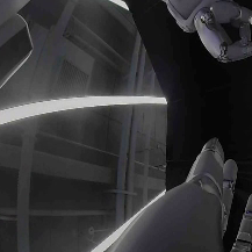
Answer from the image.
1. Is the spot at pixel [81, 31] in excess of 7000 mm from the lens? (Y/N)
N
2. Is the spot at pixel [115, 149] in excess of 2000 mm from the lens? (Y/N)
Y
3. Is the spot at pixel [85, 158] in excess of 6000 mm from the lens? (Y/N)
N
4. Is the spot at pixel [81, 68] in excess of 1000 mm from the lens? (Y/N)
Y
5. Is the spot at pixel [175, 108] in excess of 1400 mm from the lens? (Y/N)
Y
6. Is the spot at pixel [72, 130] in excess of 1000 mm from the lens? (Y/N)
Y
